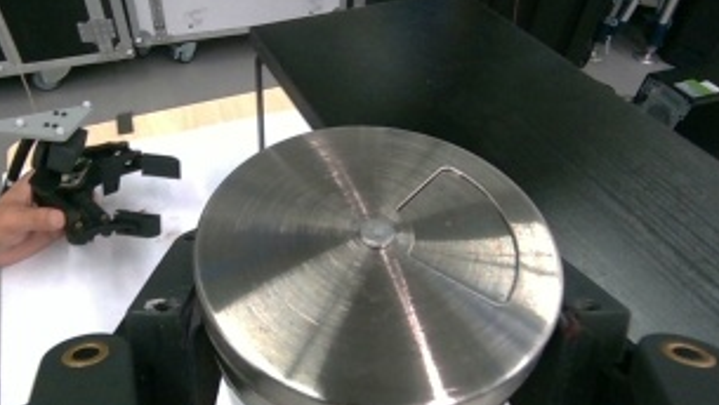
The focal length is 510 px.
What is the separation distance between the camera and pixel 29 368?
396mm

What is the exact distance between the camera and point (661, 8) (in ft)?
7.41

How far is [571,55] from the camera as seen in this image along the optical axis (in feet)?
7.24

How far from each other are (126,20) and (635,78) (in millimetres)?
2011

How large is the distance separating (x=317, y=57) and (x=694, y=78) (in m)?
1.50

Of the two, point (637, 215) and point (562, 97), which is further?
point (562, 97)

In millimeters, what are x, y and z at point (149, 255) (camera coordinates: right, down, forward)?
(-212, 53, 495)

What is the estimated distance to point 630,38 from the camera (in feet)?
8.24

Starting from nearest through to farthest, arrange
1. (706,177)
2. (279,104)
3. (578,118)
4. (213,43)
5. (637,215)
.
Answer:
(637,215)
(706,177)
(578,118)
(279,104)
(213,43)

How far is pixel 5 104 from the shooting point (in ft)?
5.72

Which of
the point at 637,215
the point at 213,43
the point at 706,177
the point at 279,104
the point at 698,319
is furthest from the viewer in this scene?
the point at 213,43

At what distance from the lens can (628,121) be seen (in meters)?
0.35

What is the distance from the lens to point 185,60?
199.9 cm

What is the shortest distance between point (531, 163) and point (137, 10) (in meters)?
1.85

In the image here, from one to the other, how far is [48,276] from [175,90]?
1549 millimetres

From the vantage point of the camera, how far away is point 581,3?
2.06 meters

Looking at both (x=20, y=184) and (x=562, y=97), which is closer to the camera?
(x=562, y=97)

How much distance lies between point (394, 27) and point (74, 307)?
374mm

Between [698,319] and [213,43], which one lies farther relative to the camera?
[213,43]

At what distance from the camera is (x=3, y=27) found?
1567 millimetres

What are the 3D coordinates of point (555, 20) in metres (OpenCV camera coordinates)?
(0.728, -0.685, 2.060)

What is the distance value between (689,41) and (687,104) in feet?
3.35

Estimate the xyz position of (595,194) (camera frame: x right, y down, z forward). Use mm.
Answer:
(125, -4, 291)
